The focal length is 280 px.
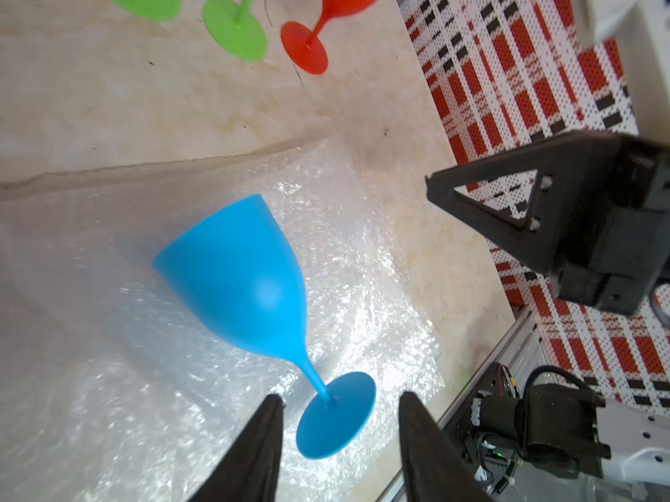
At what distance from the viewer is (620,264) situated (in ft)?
0.406

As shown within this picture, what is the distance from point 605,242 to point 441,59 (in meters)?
0.660

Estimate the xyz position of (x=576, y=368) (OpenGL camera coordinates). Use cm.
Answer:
(51.0, -23.3, -58.9)

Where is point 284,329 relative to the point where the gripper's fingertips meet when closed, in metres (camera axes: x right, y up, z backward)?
(-0.035, 0.000, -0.095)

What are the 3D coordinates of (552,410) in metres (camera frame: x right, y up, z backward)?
(0.254, -0.174, -0.326)

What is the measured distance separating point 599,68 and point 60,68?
711 millimetres

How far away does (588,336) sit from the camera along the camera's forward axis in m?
0.560

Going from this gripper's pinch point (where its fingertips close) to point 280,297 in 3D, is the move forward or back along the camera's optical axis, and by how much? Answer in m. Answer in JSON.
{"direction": "forward", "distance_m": 0.090}

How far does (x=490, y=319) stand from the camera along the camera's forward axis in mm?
519

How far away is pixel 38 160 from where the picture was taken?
204mm

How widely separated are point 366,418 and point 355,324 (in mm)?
125

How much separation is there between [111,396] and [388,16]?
70.2 centimetres

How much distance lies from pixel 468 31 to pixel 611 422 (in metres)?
0.667

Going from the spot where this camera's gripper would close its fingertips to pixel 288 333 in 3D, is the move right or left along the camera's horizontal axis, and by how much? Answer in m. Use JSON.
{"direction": "left", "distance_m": 0.033}

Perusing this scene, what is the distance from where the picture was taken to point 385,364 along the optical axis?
333 millimetres

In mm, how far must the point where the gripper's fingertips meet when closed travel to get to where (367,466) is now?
257

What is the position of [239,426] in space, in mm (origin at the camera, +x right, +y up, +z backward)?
(-78, -134, -233)

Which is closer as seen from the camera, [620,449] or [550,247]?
[550,247]

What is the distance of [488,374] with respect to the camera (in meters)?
0.453

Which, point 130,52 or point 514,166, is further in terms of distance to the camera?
point 130,52

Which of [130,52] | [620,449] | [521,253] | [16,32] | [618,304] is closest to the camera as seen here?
[618,304]

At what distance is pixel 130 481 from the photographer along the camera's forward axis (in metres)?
0.191

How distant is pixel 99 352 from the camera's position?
0.196 meters

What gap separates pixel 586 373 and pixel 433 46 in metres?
0.743

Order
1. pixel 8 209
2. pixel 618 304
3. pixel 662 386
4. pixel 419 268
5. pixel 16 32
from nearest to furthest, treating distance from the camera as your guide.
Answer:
pixel 618 304 < pixel 8 209 < pixel 16 32 < pixel 419 268 < pixel 662 386

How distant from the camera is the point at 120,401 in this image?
0.196 m

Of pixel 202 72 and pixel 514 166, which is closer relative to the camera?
pixel 514 166
